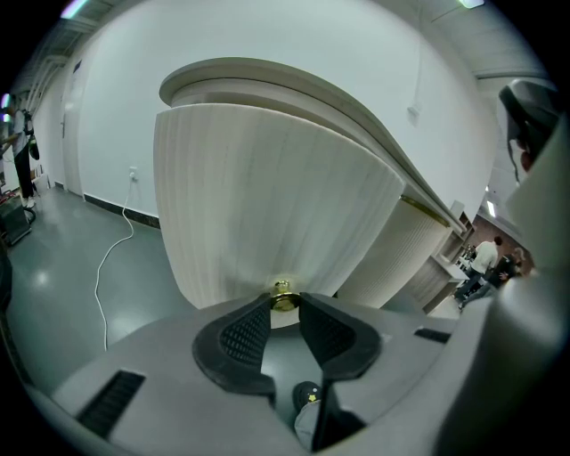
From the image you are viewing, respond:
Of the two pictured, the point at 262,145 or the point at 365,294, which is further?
the point at 365,294

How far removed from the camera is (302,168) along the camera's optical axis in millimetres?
81

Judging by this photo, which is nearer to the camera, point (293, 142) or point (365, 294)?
point (293, 142)

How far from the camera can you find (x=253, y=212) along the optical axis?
0.299 ft

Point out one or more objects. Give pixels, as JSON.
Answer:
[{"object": "knob", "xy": [283, 297]}]

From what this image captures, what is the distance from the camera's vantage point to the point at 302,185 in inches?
3.39

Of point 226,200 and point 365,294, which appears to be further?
point 365,294

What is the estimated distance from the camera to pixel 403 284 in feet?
1.691

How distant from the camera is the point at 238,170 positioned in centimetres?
7.9

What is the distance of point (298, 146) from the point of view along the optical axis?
7.5 centimetres

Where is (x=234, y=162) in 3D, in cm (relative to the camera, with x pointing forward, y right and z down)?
(7.7, -3.2, -4.1)

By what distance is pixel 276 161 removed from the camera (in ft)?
0.257

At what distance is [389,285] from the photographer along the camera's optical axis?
0.515m

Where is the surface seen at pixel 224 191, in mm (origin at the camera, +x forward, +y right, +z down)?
(84, -41, -24)

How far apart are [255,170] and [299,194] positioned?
3.3cm

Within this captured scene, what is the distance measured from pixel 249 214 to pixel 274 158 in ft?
0.134

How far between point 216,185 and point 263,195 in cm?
3.2

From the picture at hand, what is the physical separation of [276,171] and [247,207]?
31 mm
